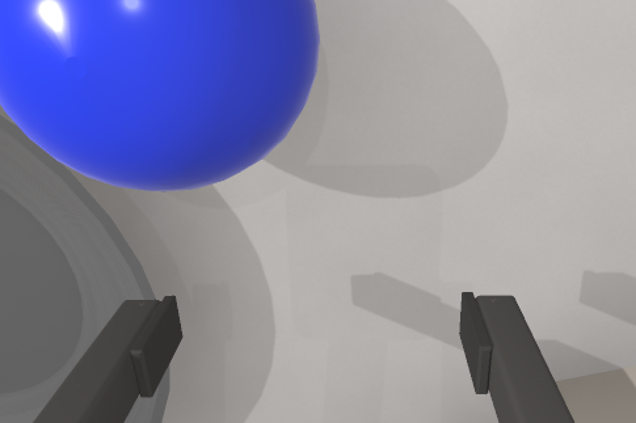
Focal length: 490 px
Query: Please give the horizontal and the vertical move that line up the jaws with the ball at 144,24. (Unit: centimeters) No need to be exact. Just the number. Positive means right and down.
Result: -2, -6
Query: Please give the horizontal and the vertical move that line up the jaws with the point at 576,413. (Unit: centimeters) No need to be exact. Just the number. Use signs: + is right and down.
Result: 7, 5
